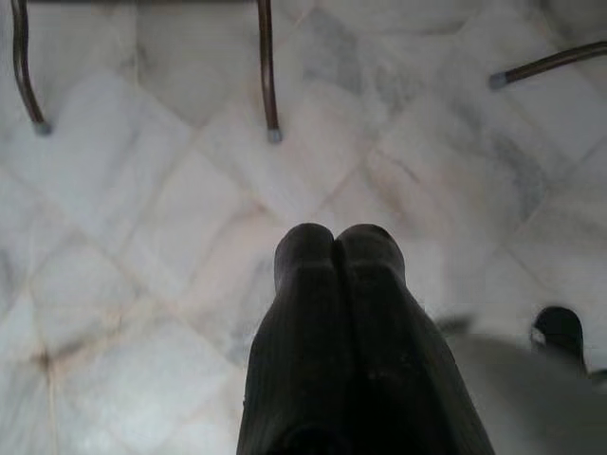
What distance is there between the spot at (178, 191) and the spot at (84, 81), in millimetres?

300

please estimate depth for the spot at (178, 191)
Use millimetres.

675

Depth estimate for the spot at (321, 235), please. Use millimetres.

90

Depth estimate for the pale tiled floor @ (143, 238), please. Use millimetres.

673

